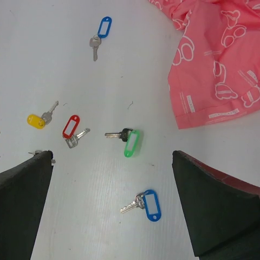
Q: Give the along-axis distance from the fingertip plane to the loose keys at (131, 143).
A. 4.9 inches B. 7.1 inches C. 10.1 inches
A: A.
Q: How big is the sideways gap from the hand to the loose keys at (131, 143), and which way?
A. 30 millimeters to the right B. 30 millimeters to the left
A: A.
